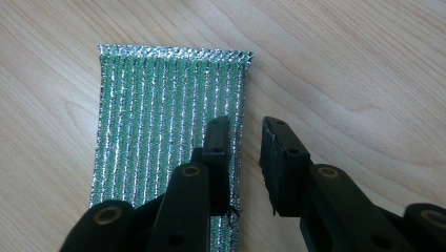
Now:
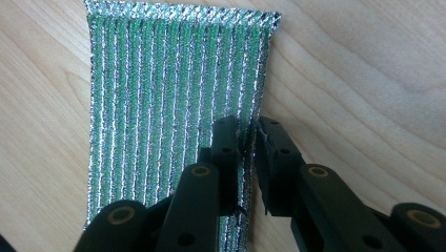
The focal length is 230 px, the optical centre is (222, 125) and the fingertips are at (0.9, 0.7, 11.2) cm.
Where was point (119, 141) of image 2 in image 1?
[121, 158]
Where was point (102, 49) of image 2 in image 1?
[111, 81]
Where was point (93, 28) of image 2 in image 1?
[104, 65]
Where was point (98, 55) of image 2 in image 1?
[107, 85]
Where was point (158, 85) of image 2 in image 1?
[157, 108]
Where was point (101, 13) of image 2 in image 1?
[111, 54]
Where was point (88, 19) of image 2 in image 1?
[101, 58]
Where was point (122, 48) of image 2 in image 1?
[128, 80]
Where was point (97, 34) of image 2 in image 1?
[107, 69]
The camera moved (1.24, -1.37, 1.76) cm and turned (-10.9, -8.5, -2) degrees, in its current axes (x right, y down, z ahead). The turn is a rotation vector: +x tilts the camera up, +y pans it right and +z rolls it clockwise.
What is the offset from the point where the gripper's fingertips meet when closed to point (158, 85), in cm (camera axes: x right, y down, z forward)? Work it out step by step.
Same point in image 1: (157, 108)
Lens distortion: small
Without the rotation = (157, 108) rotated by (10.9, 8.5, 2) degrees = (193, 62)
Shift in x = 193 - 158 = 35 px
Pixels from centre = 193 - 222 = -29 px
Depth = (focal length × move right - pixels from centre × move ahead) / shift = (230 × 1.24 - (-29) × 1.76) / 35 = (285.2 - (-51.04)) / 35 = 336.24 / 35 = 9.6 cm
Right of the camera = (x - centre x) × depth / focal length = (158 - 222) × 9.6 / 230 = -2.7 cm
Down from the camera = (y - centre y) × depth / focal length = (85 - 125) × 9.6 / 230 = -1.7 cm
From the fingertips = (right, down, depth) - fingertips = (-2.7, -1.7, 9.6) - (0.9, 0.7, 11.2) = (-3.6, -2.4, -1.6) cm
Is that point where the fingertips would close? no
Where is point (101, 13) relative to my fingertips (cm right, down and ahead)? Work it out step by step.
Same point in image 1: (111, 54)
Lens distortion: small
Without the rotation = (111, 54) rotated by (10.9, 8.5, 2) degrees = (147, 5)
Shift in x = 147 - 101 = 46 px
Pixels from centre = 147 - 222 = -75 px
Depth = (focal length × move right - pixels from centre × move ahead) / shift = (230 × 1.24 - (-75) × 1.76) / 46 = (285.2 - (-132)) / 46 = 417.2 / 46 = 9.1 cm
Right of the camera = (x - centre x) × depth / focal length = (101 - 222) × 9.1 / 230 = -4.8 cm
Down from the camera = (y - centre y) × depth / focal length = (13 - 125) × 9.1 / 230 = -4.4 cm
From the fingertips = (right, down, depth) - fingertips = (-4.8, -4.4, 9.1) - (0.9, 0.7, 11.2) = (-5.7, -5.1, -2.1) cm
Is that point where the fingertips would close? no
